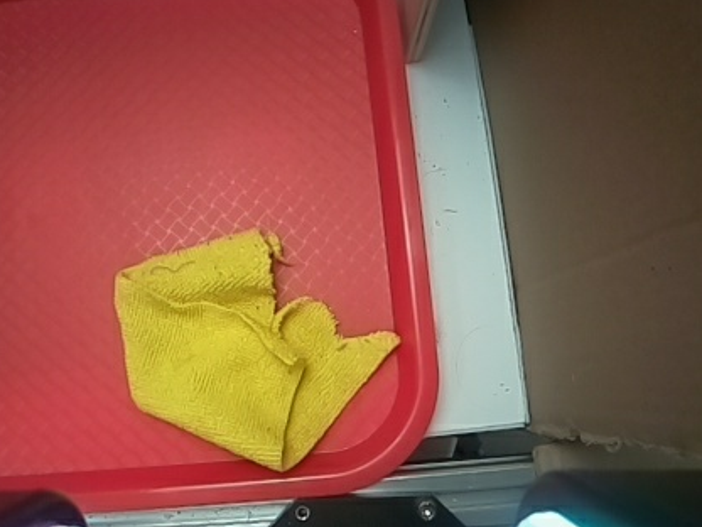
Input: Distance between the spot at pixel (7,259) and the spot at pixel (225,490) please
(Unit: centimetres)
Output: 18.6 cm.
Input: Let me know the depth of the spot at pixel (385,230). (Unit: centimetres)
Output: 33.4 cm.
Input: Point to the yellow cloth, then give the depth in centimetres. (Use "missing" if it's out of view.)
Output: (232,353), 29.9 cm
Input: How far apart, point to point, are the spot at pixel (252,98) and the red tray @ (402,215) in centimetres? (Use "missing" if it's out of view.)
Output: 11.5 cm.
